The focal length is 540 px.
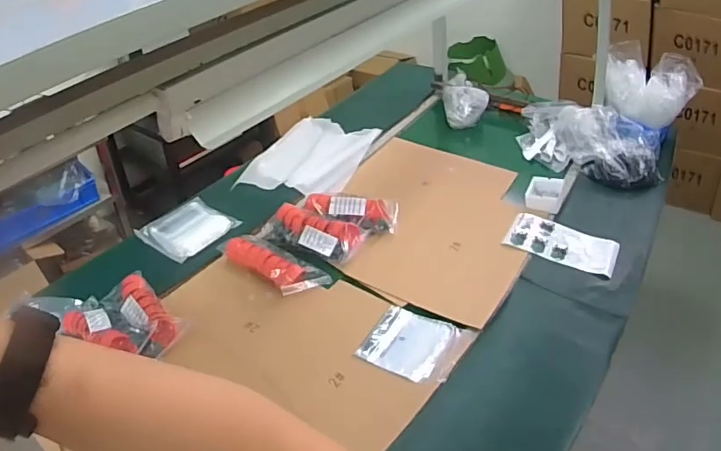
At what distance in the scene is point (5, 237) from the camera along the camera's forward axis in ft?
6.430

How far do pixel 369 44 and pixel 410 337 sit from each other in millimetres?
702

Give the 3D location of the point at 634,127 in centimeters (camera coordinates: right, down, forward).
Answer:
(87.8, -25.1, 150.9)

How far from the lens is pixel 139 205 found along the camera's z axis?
2.692 meters

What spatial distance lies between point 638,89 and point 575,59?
1017 mm

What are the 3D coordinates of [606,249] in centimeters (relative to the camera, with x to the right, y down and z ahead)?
(65.1, 8.3, 130.5)

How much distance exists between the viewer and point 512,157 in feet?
5.511

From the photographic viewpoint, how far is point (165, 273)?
4.236 feet

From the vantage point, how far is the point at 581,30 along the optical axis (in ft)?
8.051

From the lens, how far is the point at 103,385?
0.774ft

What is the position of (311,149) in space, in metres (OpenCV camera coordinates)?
(-0.160, -0.245, 1.736)

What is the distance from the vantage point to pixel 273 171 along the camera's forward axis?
1.660 m

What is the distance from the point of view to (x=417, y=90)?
1997 mm

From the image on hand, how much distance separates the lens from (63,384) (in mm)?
221
